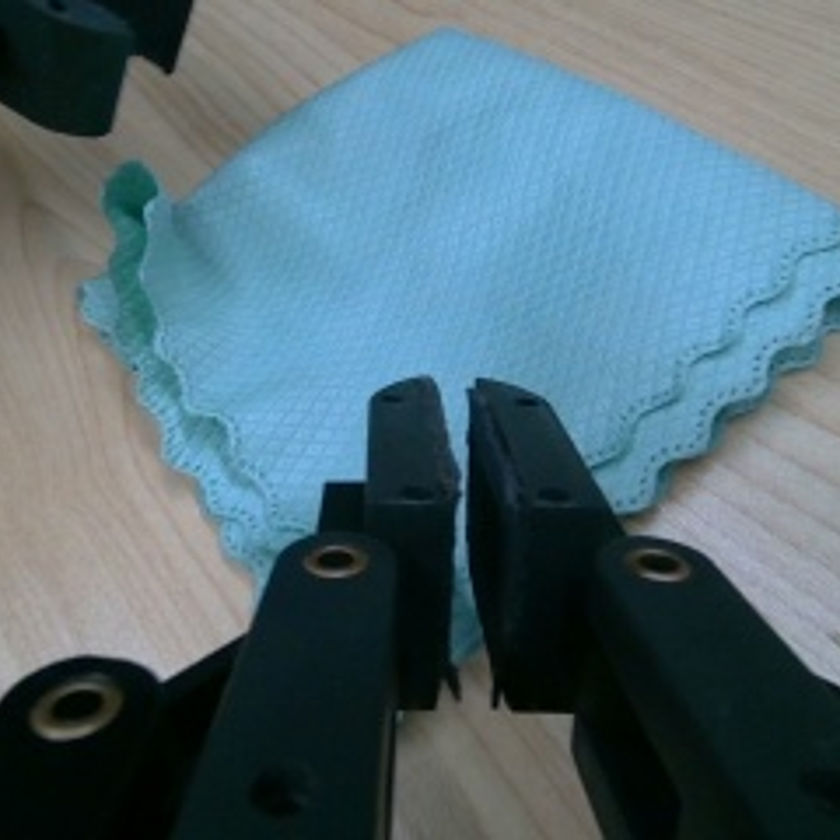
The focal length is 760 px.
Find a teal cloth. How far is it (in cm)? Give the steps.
Location: (470, 222)
Endpoints: (162, 433), (769, 170)
Size in the image = √((769 − 162)² + (433 − 170)²) = 662 px
Real size ≈ 13.4 cm
Distance from the camera = focal length × real size / size in the image = 760 × 13.4 / 662 = 15.4 cm
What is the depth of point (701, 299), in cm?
14.4
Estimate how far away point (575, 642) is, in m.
0.075
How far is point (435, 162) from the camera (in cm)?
17.9
